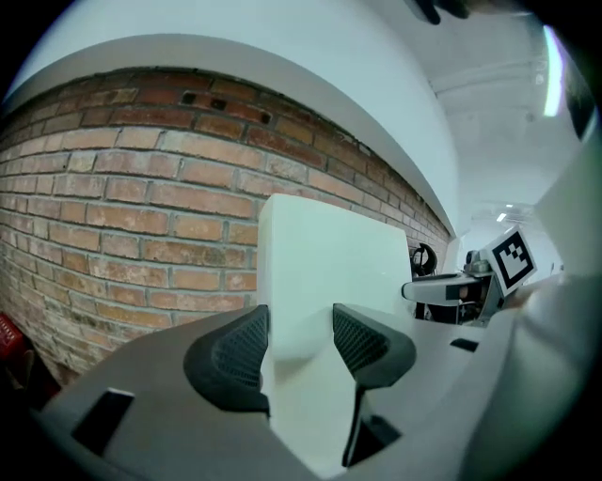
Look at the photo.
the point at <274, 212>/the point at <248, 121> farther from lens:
point at <248, 121>
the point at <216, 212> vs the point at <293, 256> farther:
point at <216, 212>
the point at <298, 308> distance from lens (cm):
9.7
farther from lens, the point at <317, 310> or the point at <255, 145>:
point at <255, 145>
